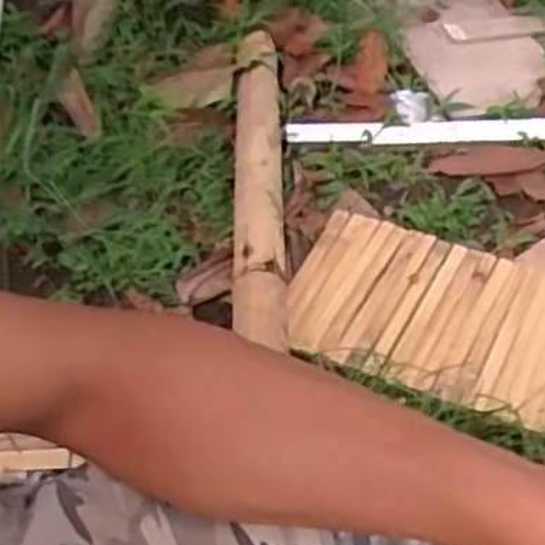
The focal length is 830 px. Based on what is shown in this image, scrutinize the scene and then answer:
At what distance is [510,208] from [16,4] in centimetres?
90.1

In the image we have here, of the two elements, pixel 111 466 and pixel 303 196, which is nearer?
pixel 111 466

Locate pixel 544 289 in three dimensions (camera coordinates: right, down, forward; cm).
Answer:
(39.2, 2.4, 116.0)

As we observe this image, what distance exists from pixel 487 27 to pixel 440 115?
0.34m

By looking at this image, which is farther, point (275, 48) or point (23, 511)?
point (275, 48)

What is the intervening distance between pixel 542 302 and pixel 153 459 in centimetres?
89.9

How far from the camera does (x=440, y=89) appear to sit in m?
1.57

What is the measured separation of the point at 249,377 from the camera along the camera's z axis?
35.3 centimetres

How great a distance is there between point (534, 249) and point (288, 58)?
0.57m

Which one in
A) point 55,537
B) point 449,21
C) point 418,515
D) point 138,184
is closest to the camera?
point 418,515

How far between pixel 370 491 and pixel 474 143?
3.953 feet

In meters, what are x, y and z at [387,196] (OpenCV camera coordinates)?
(0.190, -0.125, 1.361)

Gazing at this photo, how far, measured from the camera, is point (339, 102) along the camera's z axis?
1.51 meters

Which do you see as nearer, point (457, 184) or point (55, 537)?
point (55, 537)

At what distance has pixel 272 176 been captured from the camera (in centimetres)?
125.7

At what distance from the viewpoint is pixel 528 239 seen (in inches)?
51.07

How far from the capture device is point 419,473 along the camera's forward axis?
1.075 feet

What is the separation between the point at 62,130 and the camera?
4.472 feet

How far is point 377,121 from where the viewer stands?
1.45 meters

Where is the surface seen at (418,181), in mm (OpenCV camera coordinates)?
(243, -150, 1368)

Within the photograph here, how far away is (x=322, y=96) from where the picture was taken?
151.5 cm

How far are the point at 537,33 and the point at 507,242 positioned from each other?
651 mm

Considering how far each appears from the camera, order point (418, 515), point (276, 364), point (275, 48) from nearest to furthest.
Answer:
point (418, 515), point (276, 364), point (275, 48)
